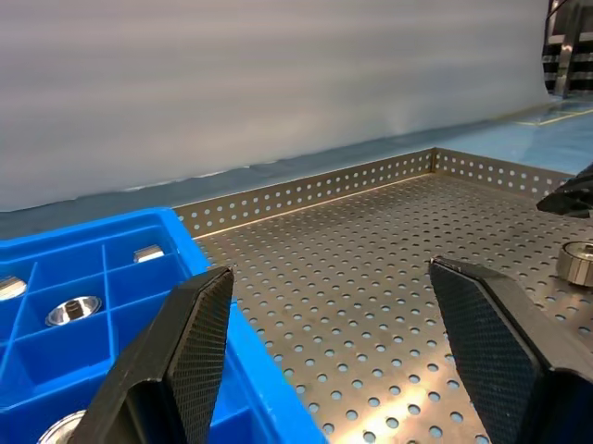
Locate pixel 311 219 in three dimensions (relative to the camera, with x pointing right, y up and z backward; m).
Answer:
(0.020, 0.006, -0.482)

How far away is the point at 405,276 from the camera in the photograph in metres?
0.35

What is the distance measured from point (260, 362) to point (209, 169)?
63.2 centimetres

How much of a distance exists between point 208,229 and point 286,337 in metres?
0.23

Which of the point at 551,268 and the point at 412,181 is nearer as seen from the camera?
the point at 551,268

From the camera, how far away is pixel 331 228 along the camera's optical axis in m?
0.45

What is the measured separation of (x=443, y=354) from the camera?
257 millimetres

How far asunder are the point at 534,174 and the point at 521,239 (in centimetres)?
12.8

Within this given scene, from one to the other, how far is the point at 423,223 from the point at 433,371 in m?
0.23

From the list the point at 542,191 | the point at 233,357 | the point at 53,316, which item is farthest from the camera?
the point at 542,191

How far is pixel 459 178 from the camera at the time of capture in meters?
0.57

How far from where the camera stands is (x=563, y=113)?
3.319ft

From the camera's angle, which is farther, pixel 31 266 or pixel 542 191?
pixel 542 191

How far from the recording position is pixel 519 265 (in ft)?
1.15

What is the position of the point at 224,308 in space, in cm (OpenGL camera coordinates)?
(-1.9, -2.3, -9.9)

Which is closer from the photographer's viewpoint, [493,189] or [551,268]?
[551,268]

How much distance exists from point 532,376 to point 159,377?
0.207 feet

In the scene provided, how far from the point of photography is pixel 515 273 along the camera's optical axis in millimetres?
338

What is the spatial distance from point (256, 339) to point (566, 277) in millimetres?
295

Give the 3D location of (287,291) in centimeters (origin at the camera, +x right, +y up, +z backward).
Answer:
(-0.8, -6.2, -33.4)

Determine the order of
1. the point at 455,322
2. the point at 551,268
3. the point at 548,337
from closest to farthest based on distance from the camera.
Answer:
the point at 548,337 < the point at 455,322 < the point at 551,268

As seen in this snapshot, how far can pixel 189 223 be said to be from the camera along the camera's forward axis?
45.9 centimetres

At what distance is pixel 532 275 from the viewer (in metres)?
0.33
